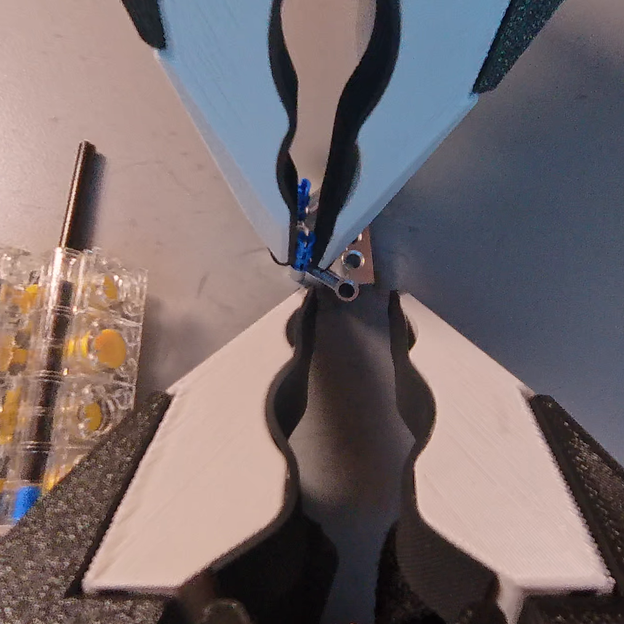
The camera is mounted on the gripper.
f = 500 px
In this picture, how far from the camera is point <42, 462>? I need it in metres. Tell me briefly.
About 0.116m from the camera.
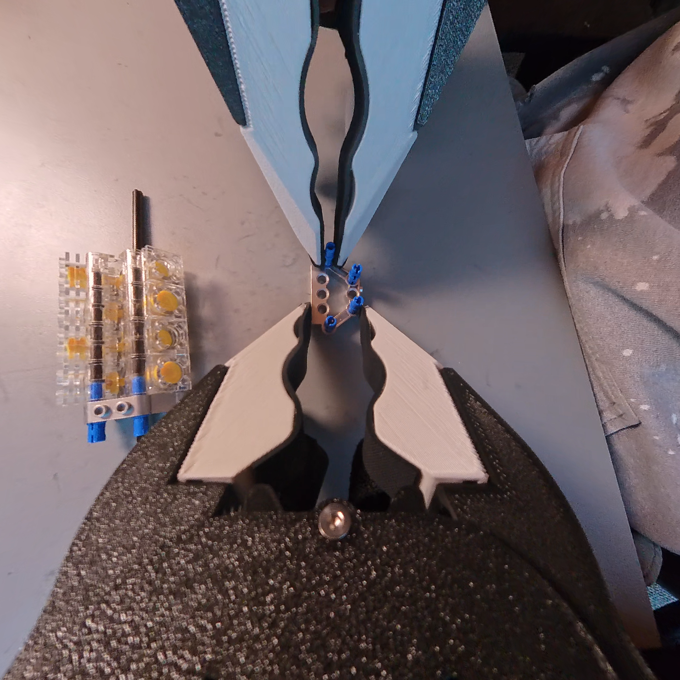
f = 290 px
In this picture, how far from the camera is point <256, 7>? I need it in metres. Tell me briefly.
About 0.078m from the camera.
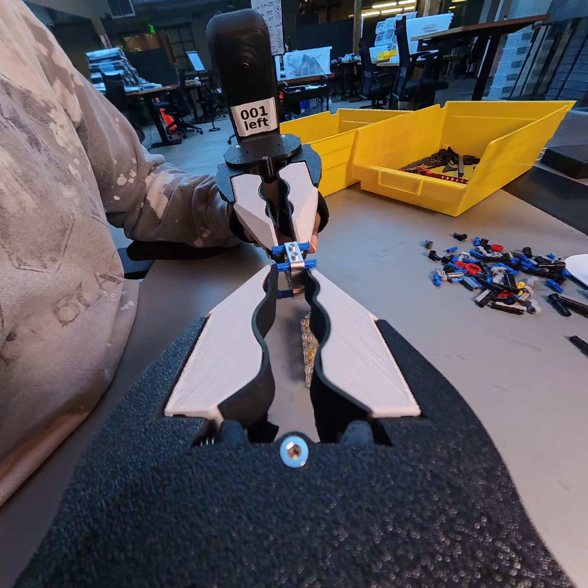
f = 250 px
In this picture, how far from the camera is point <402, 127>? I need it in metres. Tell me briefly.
About 0.480m from the camera.
